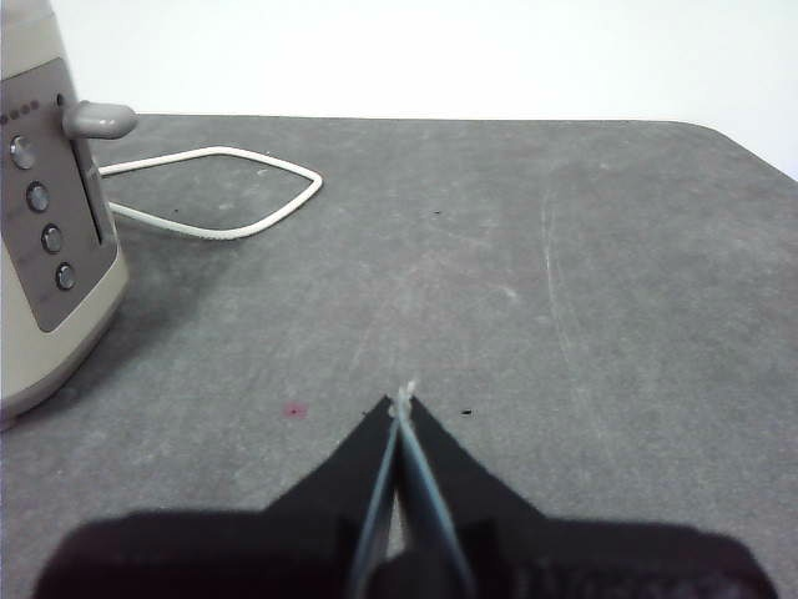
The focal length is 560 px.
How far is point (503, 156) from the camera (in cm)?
61.4
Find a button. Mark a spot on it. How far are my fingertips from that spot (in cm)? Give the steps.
Where the fingertips would meet: pixel (408, 406), depth: about 13.4 cm
Button: pixel (23, 152), depth: about 24.0 cm
Forward = object depth - fingertip depth = 24.0 - 13.4 = 10.6 cm
Right of the fingertips: about -16.4 cm
Down from the fingertips: about -8.8 cm
Distance = sqrt(forward^2 + right^2 + down^2) = sqrt(10.6^2 + (-16.4)^2 + (-8.8)^2) = 21.4 cm
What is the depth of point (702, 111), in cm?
71.4
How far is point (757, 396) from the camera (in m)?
0.306
